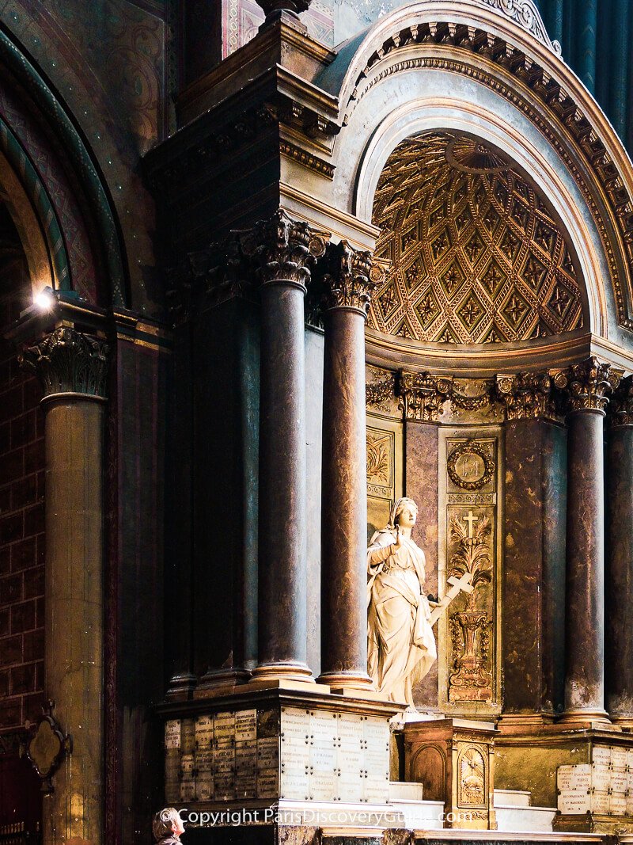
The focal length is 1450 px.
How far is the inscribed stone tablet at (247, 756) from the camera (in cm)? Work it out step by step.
Edges: (245, 740), (245, 769)
Actual span ≈ 23.2 cm
Span in pixels = 769 − 740 = 29 px
Depth = focal length × actual span ÷ span in pixels = 1450 × 23.2 ÷ 29 = 1160.0 cm
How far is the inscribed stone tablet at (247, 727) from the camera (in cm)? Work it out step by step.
Edges: (245, 710), (245, 741)
Actual span ≈ 24.9 cm
Span in pixels = 741 − 710 = 31 px
Depth = focal length × actual span ÷ span in pixels = 1450 × 24.9 ÷ 31 = 1164.7 cm
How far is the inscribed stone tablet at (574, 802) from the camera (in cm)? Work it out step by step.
Edges: (557, 802), (591, 802)
Actual span ≈ 35.0 cm
Span in pixels = 591 − 557 = 34 px
Depth = focal length × actual span ÷ span in pixels = 1450 × 35.0 ÷ 34 = 1492.6 cm
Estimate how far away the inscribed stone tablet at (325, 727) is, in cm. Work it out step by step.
Edges: (325, 711), (325, 747)
Actual span ≈ 29.3 cm
Span in pixels = 747 − 711 = 36 px
Depth = focal length × actual span ÷ span in pixels = 1450 × 29.3 ÷ 36 = 1180.1 cm
